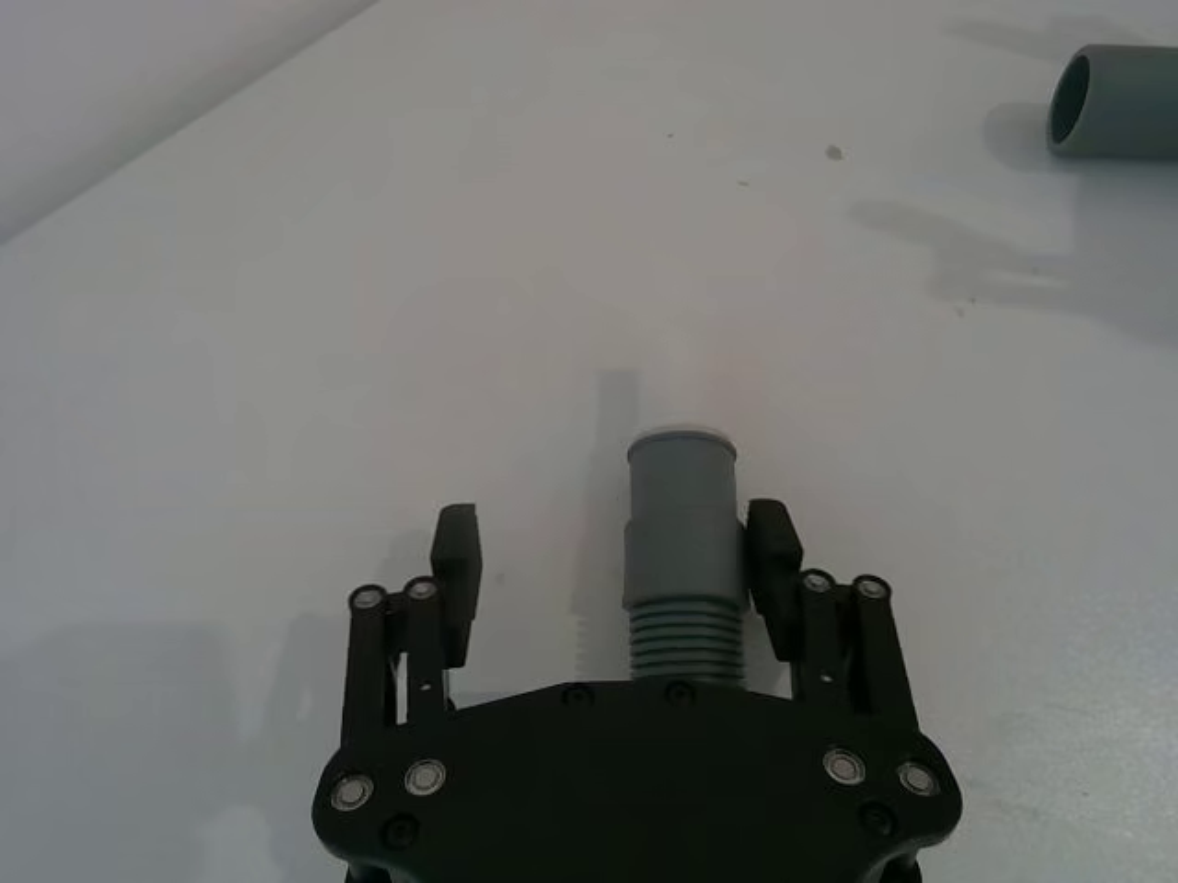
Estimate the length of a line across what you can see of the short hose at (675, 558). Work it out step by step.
Real size ≈ 2.5 cm
Edges: (624, 558), (742, 558)
Size in the image = 742 − 624 = 118 px
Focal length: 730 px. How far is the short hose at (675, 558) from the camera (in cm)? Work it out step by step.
Distance = focal length × real size ÷ size in the image = 730 × 2.5 ÷ 118 = 15.5 cm
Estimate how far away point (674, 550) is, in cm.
15.6
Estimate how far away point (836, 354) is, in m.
0.193
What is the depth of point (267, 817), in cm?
15.6
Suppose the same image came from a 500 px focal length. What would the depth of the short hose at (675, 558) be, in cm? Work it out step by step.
Distance = focal length × real size ÷ size in the image = 500 × 2.5 ÷ 118 = 10.6 cm
